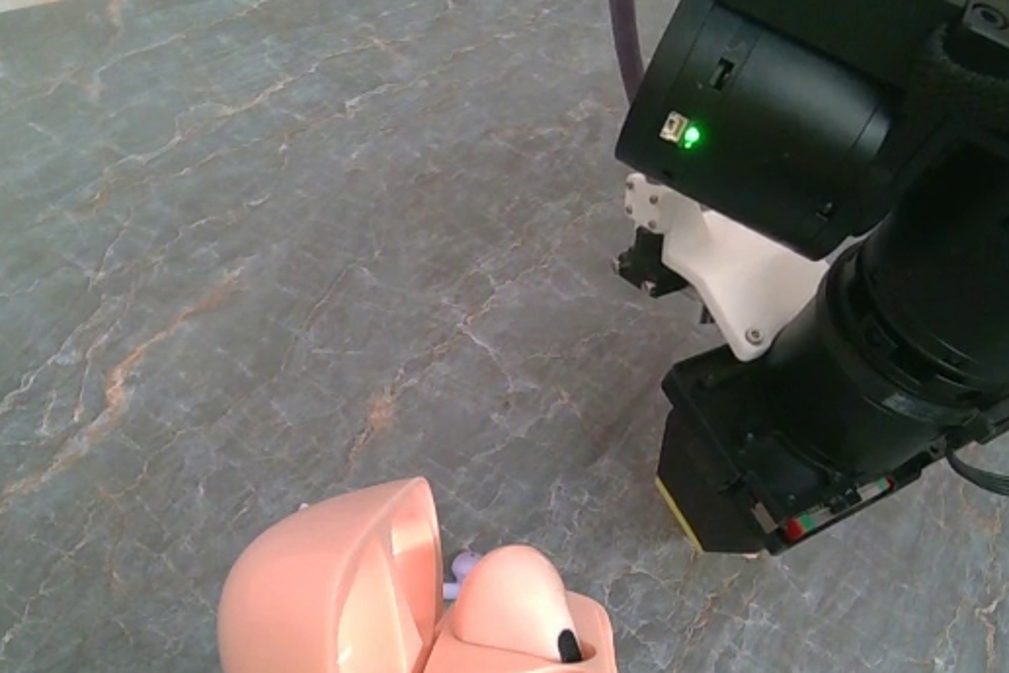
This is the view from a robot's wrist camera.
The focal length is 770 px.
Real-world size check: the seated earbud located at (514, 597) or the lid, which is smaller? the seated earbud
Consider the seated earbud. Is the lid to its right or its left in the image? left
